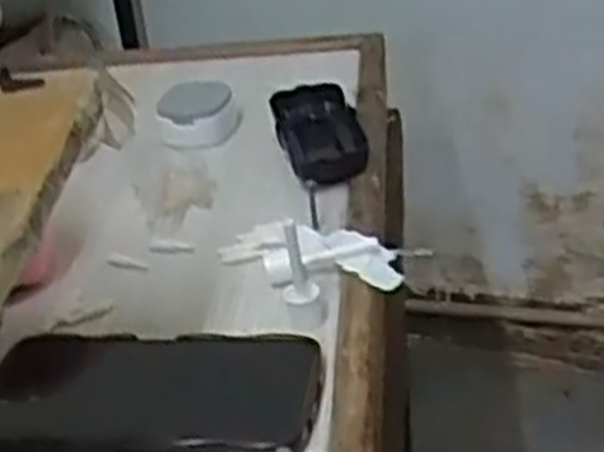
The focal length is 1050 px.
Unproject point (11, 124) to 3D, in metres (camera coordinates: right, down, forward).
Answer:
(-0.126, -0.044, 0.454)

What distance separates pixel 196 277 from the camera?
63.3cm

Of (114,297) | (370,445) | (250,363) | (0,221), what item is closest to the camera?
(0,221)

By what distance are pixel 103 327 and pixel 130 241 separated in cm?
11.0

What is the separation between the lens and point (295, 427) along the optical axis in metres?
0.49

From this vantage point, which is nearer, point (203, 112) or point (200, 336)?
point (200, 336)

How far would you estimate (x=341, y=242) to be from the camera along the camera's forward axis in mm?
611

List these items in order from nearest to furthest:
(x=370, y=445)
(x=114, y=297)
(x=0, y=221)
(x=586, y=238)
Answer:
(x=0, y=221) < (x=370, y=445) < (x=114, y=297) < (x=586, y=238)

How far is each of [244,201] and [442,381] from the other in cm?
108.4

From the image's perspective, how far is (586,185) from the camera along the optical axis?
154.3 centimetres

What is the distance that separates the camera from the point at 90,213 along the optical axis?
67.3cm

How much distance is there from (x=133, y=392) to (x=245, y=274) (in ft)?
0.36

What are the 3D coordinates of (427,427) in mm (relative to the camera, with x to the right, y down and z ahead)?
(180, 289, 1502)

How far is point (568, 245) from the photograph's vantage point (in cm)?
156.5

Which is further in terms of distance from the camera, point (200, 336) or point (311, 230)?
point (311, 230)

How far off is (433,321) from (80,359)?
1198 mm

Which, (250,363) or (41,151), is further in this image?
(250,363)

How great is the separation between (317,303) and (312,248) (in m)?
0.06

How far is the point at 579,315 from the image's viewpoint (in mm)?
1599

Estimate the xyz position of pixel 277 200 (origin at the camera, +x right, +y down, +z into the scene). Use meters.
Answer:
(-0.015, -0.016, 0.668)

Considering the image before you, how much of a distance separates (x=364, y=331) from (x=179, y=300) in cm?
13.1

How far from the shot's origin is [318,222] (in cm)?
64.9

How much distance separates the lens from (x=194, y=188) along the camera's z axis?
69.2cm
